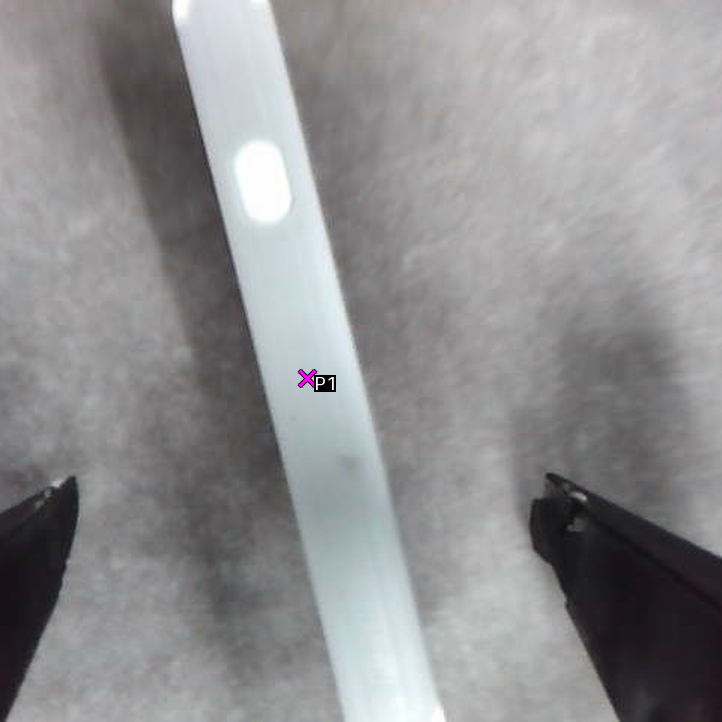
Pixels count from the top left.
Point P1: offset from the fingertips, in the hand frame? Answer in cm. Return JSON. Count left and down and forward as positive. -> {"left_cm": 0.1, "down_cm": -2.3, "forward_cm": 0.6}
